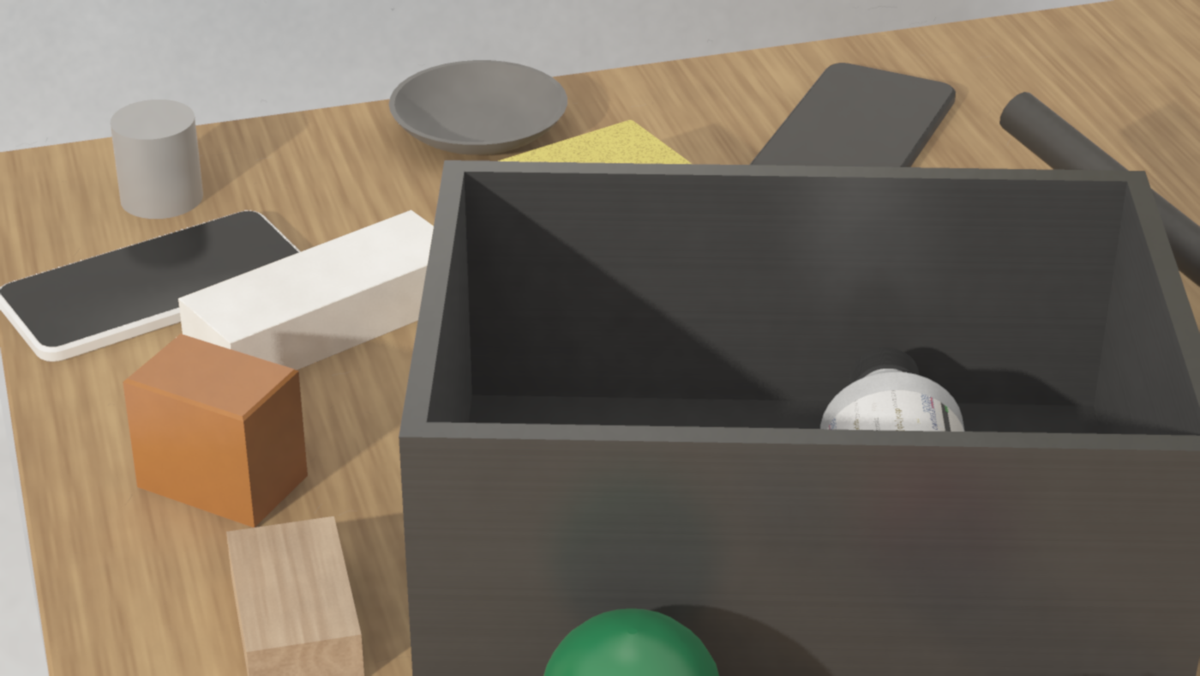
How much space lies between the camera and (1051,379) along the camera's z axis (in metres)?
1.043

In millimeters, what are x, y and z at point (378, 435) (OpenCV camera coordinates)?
(-99, 43, 1036)

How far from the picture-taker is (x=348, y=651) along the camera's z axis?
0.893 meters

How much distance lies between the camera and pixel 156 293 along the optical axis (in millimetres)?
1117

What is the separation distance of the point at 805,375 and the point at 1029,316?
0.103m

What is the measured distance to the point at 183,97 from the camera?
4.774 ft

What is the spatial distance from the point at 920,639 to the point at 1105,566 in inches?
2.96

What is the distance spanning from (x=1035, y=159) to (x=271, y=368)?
1.538 ft

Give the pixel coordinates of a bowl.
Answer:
[478, 105]

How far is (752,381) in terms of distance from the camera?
41.26 inches

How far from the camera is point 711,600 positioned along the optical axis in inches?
34.33

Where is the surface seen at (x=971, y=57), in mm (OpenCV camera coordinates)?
(215, -162, 1342)

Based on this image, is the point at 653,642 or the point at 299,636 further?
the point at 299,636

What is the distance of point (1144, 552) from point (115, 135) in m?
0.577

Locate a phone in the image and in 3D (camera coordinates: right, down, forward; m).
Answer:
(860, 120), at (0.141, -0.118, 1.261)

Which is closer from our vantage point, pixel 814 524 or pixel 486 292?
pixel 814 524

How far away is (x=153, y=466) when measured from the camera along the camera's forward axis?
990 mm

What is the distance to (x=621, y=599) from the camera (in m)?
0.873

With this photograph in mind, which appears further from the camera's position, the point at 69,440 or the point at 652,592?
the point at 69,440
